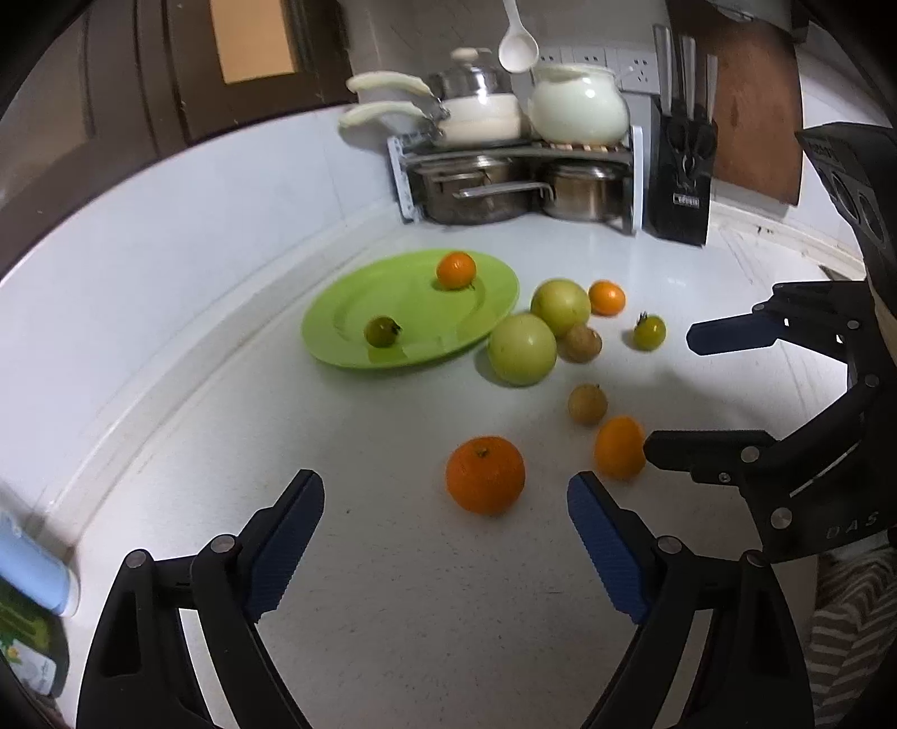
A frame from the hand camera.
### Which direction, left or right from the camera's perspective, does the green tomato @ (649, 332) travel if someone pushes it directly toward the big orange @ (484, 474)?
Left

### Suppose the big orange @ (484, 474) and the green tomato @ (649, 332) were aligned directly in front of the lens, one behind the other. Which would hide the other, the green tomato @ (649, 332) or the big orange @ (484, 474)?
The big orange

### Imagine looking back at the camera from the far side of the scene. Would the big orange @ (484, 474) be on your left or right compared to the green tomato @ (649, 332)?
Right

